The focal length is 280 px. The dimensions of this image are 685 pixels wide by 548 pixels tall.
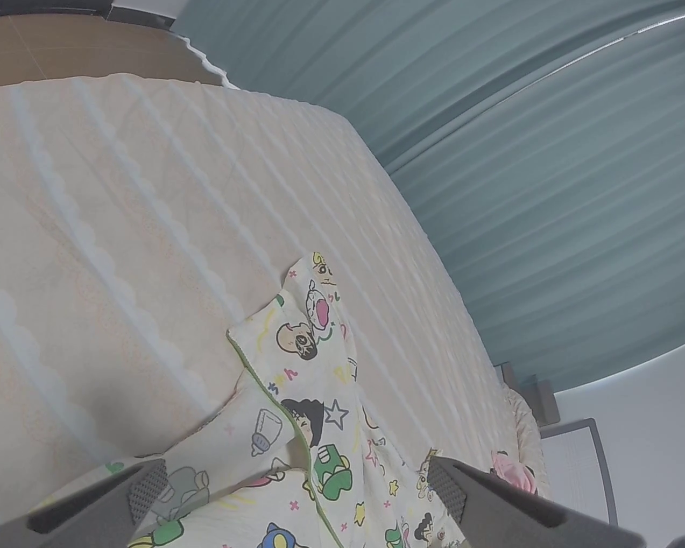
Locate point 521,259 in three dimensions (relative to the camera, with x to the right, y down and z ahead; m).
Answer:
(0.931, -0.101, 1.363)

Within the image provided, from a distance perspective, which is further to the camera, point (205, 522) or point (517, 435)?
point (517, 435)

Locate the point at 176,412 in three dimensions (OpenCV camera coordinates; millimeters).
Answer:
(-111, 92, 151)

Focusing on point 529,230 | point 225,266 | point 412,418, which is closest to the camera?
point 225,266

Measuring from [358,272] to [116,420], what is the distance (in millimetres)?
399

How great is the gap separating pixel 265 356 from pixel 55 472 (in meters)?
0.176

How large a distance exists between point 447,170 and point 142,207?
4.489 feet

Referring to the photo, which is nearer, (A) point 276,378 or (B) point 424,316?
(A) point 276,378

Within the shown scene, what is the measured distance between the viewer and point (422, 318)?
631 millimetres

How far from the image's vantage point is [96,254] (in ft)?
0.516

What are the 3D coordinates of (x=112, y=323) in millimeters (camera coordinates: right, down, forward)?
(-153, 28, 146)

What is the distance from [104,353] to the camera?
133mm

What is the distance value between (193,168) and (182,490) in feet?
1.023

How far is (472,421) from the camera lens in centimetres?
64.2

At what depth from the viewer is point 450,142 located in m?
1.254

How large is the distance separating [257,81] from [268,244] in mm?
1552

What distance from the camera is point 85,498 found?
35 millimetres

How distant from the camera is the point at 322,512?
0.599 feet

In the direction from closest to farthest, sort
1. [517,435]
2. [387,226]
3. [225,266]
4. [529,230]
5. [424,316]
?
[225,266] < [424,316] < [387,226] < [517,435] < [529,230]

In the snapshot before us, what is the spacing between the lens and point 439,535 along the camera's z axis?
1.023 ft

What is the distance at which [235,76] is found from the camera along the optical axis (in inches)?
55.74

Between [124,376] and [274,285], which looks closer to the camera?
[124,376]

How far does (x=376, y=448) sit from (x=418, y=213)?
4.297 ft
